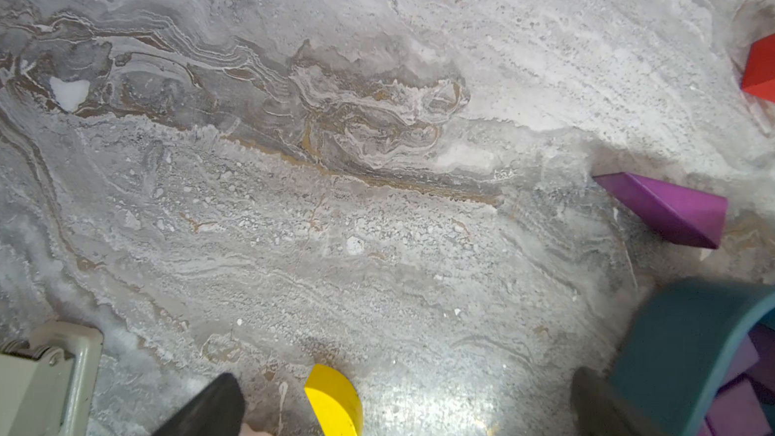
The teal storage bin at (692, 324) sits 0.147 m from the gripper's fingertips.
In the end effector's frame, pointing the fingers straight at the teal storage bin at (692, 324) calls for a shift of 0.134 m right and 0.032 m down.
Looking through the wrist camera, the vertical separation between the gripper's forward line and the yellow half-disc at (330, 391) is 0.072 m down.
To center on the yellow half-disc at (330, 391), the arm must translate left.
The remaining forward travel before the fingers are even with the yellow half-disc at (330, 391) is 0.048 m.
